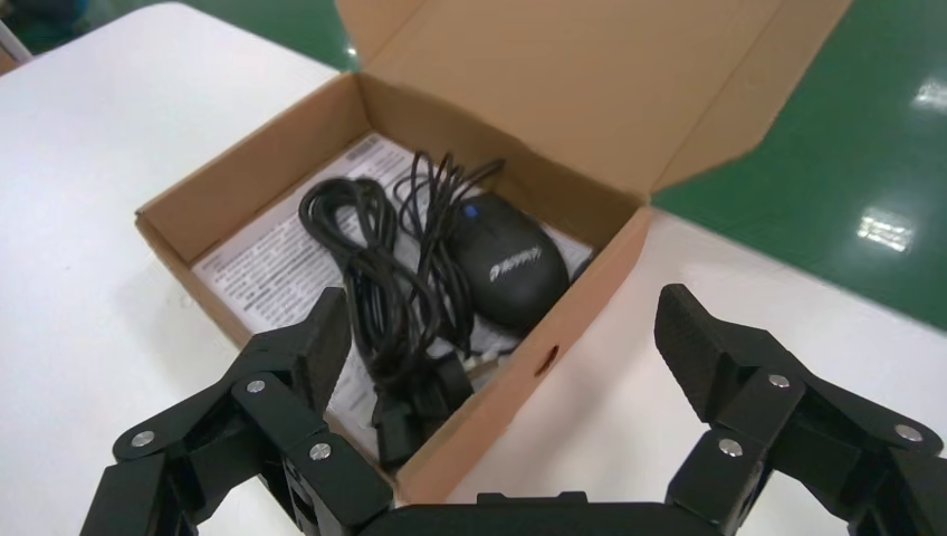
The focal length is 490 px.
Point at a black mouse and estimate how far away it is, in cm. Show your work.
Pixel: (504, 251)
Edge pixels: (467, 277), (552, 241)
Apparent size = √((552 − 467)² + (277 − 241)²) = 92 px
True size ≈ 4.9 cm
Depth = focal length × true size / apparent size = 490 × 4.9 / 92 = 26.1 cm
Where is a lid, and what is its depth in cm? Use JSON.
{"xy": [639, 86], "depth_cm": 26.6}
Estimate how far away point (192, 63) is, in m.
0.47
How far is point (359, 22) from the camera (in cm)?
33.7
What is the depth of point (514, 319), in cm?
24.0
